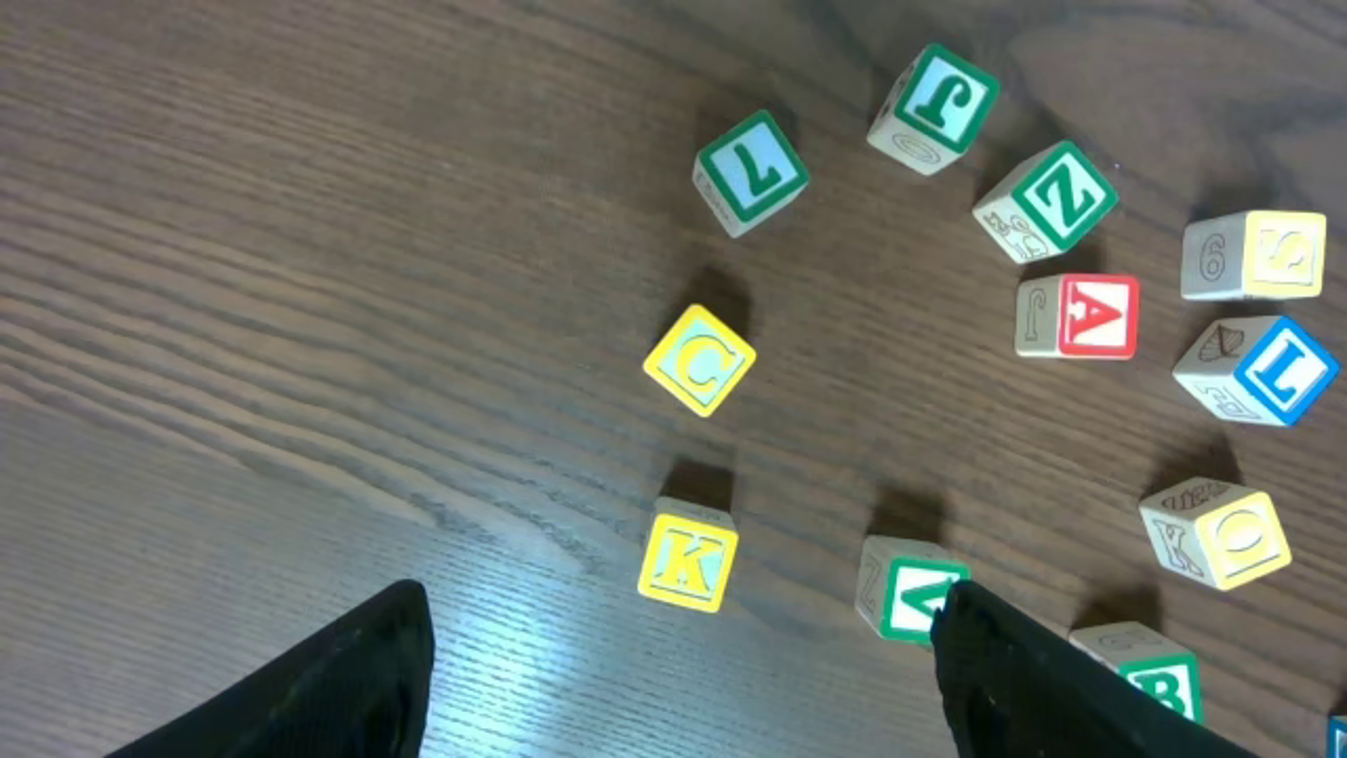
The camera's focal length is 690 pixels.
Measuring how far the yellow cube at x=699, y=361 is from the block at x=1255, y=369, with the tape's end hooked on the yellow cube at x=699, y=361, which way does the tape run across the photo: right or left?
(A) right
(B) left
A
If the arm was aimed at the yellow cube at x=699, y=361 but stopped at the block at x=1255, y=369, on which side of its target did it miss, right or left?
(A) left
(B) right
B
